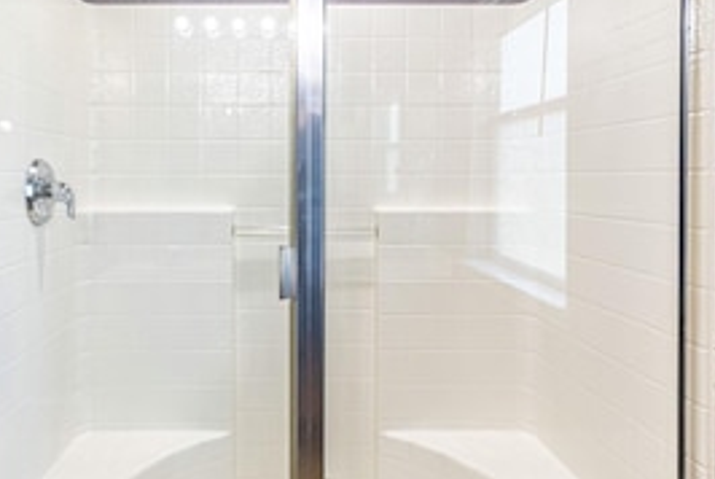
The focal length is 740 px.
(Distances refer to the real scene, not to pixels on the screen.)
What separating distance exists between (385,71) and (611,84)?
1.88ft

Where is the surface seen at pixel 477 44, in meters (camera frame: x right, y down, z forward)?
(0.32, -0.54, 2.05)

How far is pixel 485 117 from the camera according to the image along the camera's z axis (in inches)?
80.2

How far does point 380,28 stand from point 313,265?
0.80 m

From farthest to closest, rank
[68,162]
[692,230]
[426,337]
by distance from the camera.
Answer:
1. [426,337]
2. [68,162]
3. [692,230]

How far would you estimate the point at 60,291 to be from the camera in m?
1.77

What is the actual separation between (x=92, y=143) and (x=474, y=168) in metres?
1.02

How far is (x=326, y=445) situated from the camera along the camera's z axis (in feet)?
5.42

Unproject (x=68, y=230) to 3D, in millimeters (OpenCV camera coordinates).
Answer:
(-733, -27, 1786)

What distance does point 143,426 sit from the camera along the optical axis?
198cm

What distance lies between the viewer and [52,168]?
1.69 m

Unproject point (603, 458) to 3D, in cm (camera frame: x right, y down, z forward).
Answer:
(54, 49, 177)

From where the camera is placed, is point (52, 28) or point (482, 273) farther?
point (482, 273)

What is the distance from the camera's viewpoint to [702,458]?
1.49 meters

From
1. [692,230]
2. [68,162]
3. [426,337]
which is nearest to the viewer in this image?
[692,230]

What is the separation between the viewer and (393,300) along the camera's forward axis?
2.06 metres

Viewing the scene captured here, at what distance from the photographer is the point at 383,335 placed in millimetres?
2033

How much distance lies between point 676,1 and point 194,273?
1287 mm

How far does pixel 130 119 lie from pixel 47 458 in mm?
861

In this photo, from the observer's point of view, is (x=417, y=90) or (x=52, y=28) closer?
(x=52, y=28)

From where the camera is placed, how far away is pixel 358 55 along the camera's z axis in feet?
6.43

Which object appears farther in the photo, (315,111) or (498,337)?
(498,337)

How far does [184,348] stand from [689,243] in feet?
4.07
